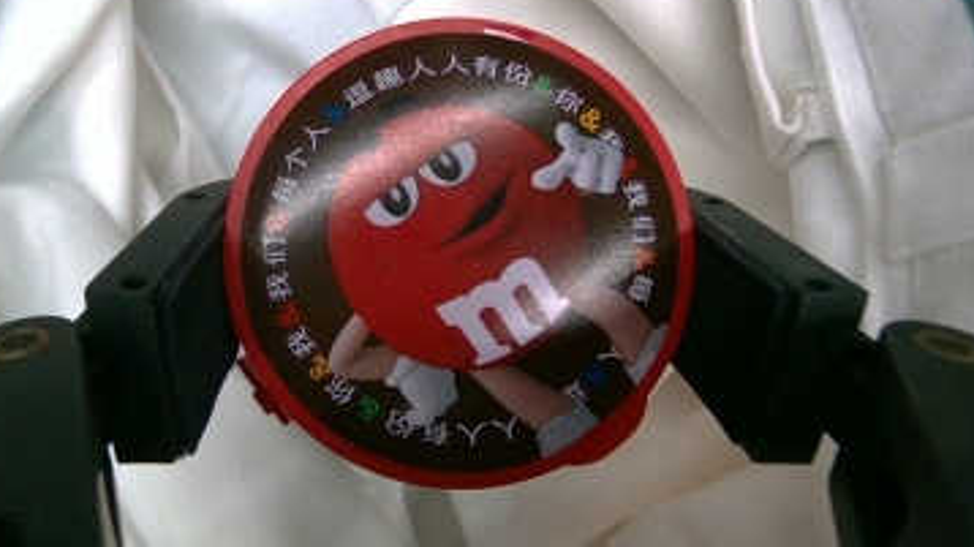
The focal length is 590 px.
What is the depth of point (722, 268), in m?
0.083
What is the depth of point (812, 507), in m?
0.131
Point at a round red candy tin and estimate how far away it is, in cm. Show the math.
Position in the image: (458, 235)
Endpoints: (227, 253), (692, 253)
Size in the image = 692 − 227 = 465 px
Physical size ≈ 6.6 cm
Depth = focal length × physical size ÷ size in the image = 590 × 6.6 ÷ 465 = 8.4 cm
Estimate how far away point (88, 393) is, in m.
0.063
